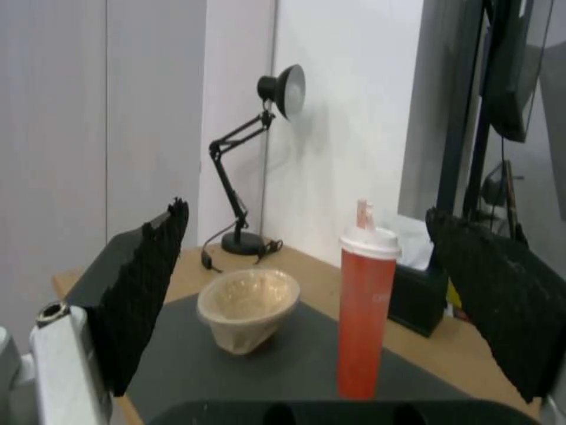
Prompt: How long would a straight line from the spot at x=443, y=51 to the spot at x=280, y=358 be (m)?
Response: 0.829

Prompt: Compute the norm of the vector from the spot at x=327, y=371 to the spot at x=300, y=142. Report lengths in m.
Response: 0.669

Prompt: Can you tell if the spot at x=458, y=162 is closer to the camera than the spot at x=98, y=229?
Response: yes

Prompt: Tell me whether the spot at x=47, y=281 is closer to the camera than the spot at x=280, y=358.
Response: no

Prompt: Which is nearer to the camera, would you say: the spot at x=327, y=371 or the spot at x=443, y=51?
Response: spot at x=327, y=371

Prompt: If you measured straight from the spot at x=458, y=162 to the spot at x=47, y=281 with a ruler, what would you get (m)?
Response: 1.361

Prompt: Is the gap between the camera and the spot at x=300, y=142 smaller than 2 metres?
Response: yes

